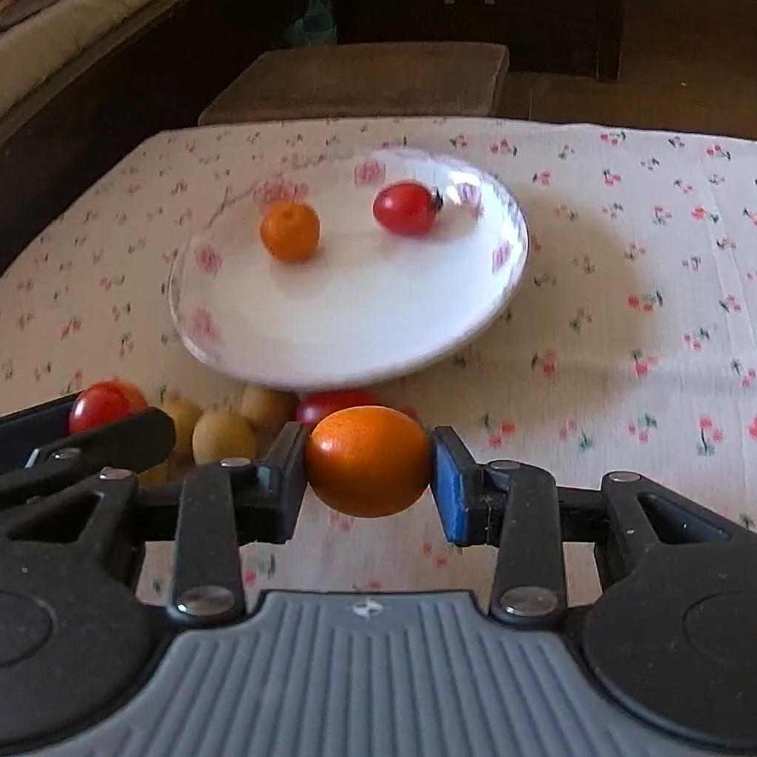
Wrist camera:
- To pick up the tomato at column 404, row 208, how wide is it across?
1) 3.5 cm
2) 7.2 cm
- 1)
- Tell me how far it is between the white floral plate at column 379, row 305 and the tomato at column 404, row 208.
1) 5.8 cm
2) 3.0 cm
- 1)
